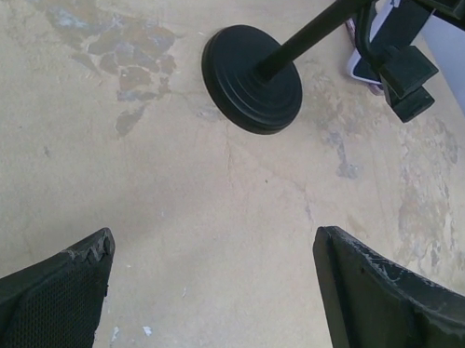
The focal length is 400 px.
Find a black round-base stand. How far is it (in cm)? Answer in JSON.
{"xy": [260, 101], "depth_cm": 37.2}
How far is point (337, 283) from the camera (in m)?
0.130
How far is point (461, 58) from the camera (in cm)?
68.8
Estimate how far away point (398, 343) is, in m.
0.085
